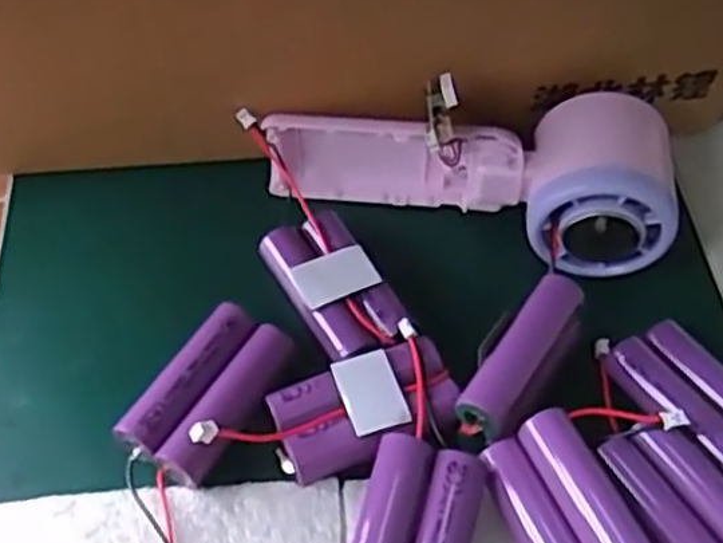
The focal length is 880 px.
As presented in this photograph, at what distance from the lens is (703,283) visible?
379 millimetres

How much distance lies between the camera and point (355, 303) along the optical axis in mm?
341

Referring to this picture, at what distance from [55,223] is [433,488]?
20.5cm

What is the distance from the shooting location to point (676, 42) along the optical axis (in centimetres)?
36.6

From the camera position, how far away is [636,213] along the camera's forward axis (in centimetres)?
33.9

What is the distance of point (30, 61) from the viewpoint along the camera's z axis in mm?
328

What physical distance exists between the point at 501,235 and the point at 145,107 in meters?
0.158

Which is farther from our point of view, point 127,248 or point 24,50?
point 127,248

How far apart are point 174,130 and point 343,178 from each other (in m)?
0.076

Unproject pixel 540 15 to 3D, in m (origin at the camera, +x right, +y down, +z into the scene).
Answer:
(0.069, -0.099, 0.346)

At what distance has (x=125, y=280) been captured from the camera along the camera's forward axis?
14.24 inches

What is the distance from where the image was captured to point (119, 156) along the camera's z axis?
388 millimetres

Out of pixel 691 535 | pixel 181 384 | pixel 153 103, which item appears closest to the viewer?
pixel 691 535

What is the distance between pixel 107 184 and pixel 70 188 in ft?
0.054

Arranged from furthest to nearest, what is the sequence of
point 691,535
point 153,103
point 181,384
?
1. point 153,103
2. point 181,384
3. point 691,535

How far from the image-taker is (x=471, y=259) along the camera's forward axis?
15.13 inches

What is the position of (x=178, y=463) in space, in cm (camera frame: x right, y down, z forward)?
(-6.3, 6.6, 30.2)

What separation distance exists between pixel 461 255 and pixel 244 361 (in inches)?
4.48

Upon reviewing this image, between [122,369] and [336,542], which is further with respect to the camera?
[122,369]

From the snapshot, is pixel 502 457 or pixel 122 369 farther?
pixel 122 369

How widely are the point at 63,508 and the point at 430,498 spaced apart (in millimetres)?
126

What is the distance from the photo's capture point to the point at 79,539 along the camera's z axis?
29.2cm

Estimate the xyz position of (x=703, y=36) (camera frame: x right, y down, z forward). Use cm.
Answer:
(13.9, -9.5, 36.6)
